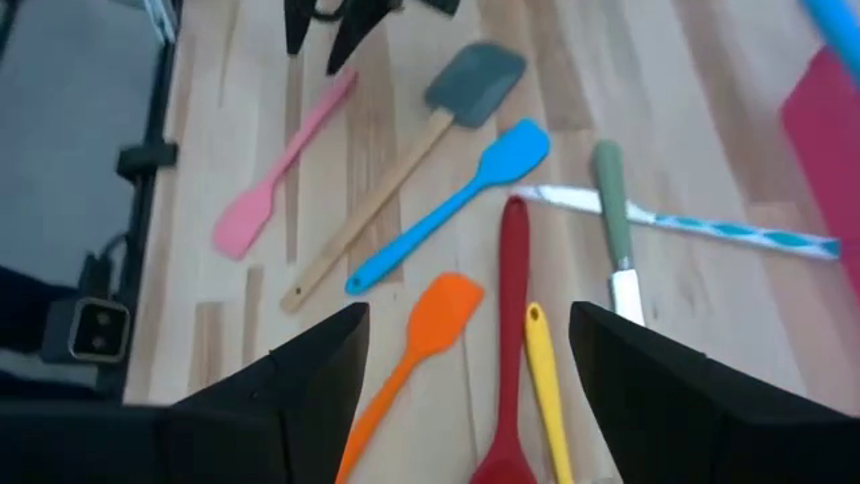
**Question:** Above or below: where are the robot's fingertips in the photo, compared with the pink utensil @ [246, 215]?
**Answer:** Below

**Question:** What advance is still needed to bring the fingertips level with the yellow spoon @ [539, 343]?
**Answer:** Roughly 0.165 metres

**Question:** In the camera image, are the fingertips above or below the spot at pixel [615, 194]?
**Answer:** Below

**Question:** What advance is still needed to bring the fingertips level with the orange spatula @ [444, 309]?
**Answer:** Roughly 0.194 metres

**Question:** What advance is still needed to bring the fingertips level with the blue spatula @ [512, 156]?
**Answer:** Roughly 0.268 metres

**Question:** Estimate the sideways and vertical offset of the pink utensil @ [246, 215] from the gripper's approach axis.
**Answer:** 0.173 metres to the left and 0.055 metres down

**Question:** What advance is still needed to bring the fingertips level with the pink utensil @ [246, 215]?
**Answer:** Roughly 0.269 metres

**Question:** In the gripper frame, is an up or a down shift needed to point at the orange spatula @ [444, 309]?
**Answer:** Down

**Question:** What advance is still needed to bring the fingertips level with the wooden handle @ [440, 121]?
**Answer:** Roughly 0.300 metres

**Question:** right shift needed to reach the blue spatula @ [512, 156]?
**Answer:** Yes

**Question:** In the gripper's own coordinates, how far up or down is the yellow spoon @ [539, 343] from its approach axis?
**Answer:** 0.117 metres down

